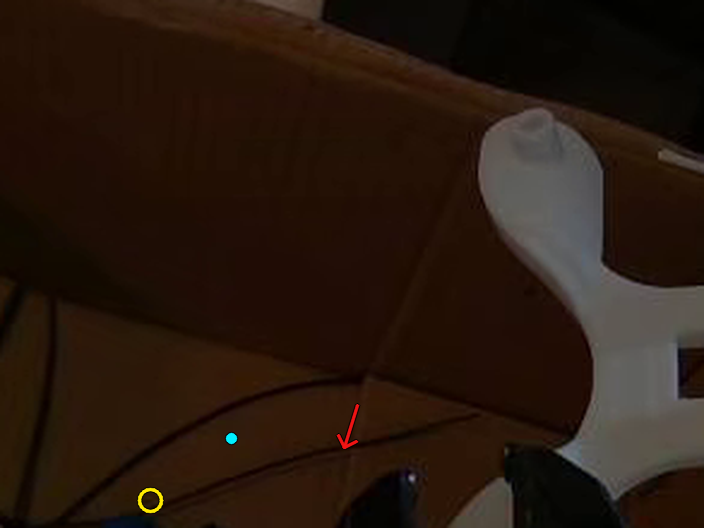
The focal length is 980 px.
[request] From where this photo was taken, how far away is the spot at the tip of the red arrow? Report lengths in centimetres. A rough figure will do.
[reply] approximately 38 cm
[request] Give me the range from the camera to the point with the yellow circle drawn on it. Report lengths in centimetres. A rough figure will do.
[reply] approximately 36 cm
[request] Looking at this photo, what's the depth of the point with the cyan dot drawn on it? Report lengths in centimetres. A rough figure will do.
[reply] approximately 38 cm
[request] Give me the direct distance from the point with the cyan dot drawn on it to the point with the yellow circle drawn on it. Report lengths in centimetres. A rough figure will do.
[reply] approximately 4 cm
